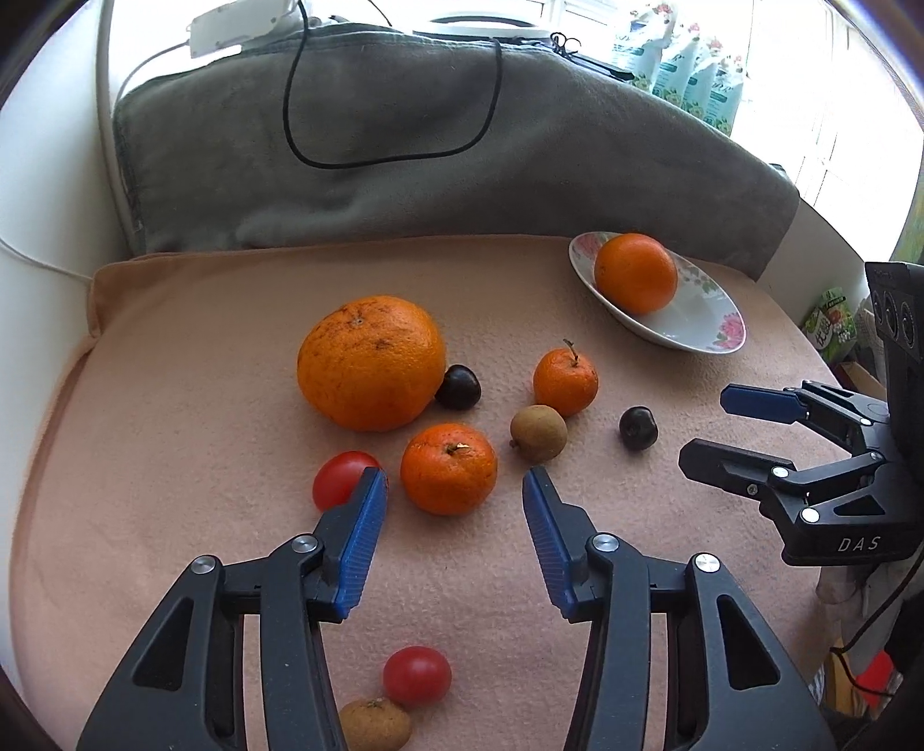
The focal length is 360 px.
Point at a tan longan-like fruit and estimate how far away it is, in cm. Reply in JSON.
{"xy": [539, 434], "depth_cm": 16.2}
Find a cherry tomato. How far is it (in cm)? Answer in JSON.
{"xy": [417, 675], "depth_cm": 8.8}
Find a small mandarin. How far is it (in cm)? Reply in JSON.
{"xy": [449, 468], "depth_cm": 13.5}
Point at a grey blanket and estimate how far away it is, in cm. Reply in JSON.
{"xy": [405, 191], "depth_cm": 24.9}
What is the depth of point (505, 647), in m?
0.110
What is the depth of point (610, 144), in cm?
23.8
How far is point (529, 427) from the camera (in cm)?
16.3
